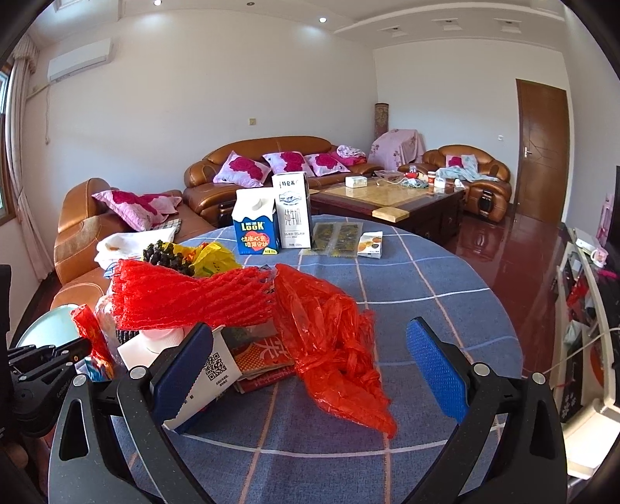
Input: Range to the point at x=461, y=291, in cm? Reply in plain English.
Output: The z-distance from the camera to the point at x=461, y=291 is 26.4 cm.
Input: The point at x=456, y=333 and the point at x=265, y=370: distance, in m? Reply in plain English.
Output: The point at x=456, y=333 and the point at x=265, y=370 are 0.192 m apart.
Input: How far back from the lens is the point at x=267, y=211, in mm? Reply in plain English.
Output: The z-distance from the camera to the point at x=267, y=211 is 382 mm.
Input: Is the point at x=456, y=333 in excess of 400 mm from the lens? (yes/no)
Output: no
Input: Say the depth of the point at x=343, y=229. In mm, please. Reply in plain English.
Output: In camera coordinates, the point at x=343, y=229 has a depth of 460 mm.
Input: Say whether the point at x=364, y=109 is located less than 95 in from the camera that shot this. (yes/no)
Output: no
